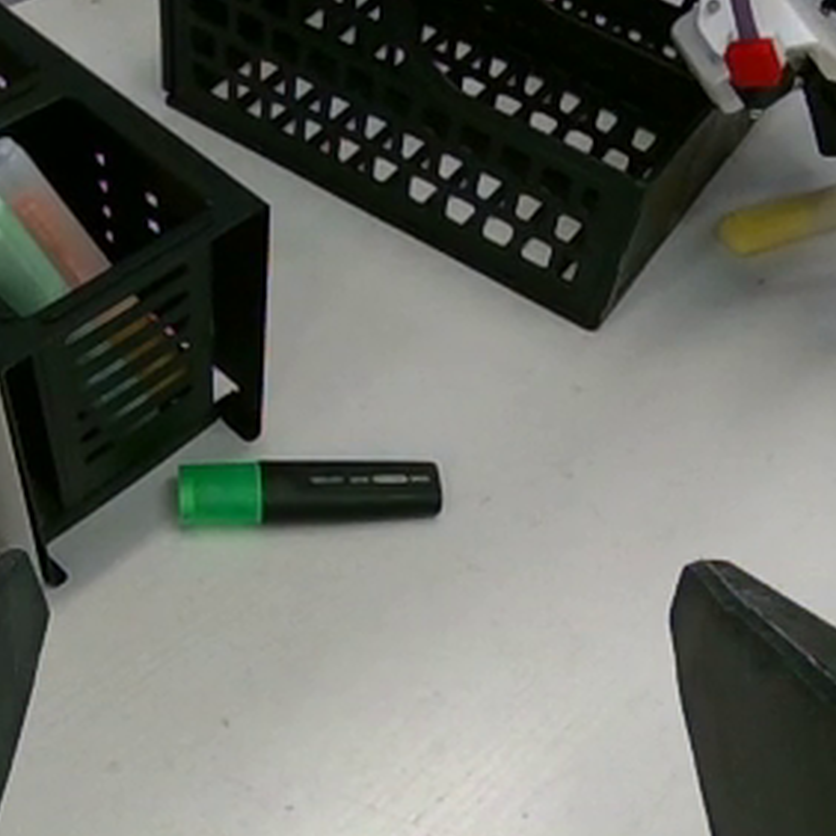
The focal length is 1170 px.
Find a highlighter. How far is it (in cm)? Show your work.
Location: (312, 496)
Endpoints: (176, 493), (440, 493)
Span in pixels = 440 - 176 = 264 px
Real span: about 10.4 cm
Distance = focal length * real span / span in pixels = 1170 * 10.4 / 264 = 46.1 cm
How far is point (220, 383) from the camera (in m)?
0.475
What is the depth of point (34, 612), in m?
0.153
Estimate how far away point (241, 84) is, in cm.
56.8
